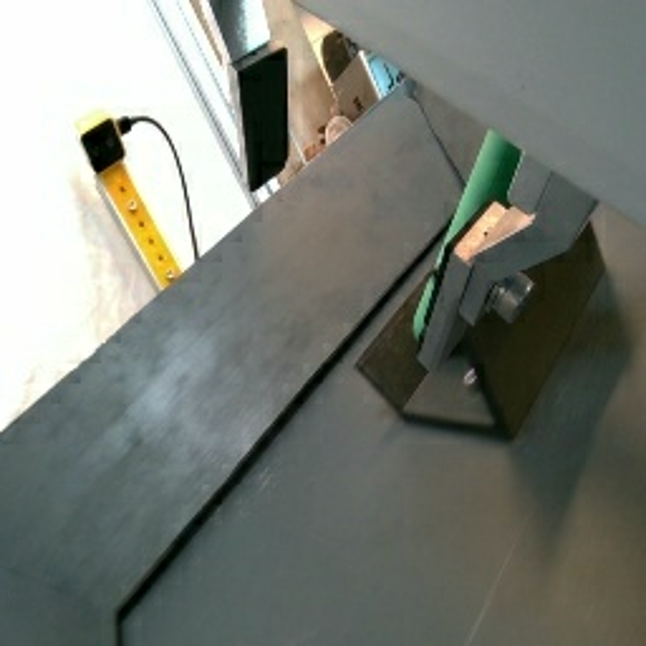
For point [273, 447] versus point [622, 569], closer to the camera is point [622, 569].
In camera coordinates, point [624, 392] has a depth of 0.171 metres.
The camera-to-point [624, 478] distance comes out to 0.146 metres.
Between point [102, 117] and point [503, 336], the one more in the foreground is point [503, 336].
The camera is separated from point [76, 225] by 0.511 metres.
